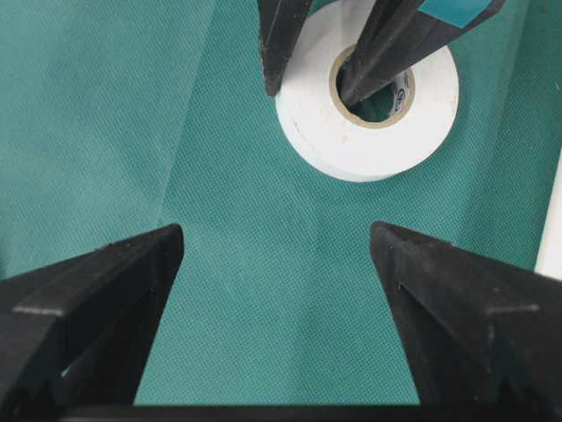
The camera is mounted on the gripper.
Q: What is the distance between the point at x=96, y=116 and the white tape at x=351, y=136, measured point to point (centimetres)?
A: 10.5 cm.
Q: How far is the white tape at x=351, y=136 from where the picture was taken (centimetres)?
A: 23.8 cm.
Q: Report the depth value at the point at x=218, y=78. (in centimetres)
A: 25.0 cm.
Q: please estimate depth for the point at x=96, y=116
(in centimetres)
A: 24.0 cm.
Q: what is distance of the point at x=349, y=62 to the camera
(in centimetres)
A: 23.1 cm.
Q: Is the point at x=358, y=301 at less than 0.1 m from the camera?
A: No.
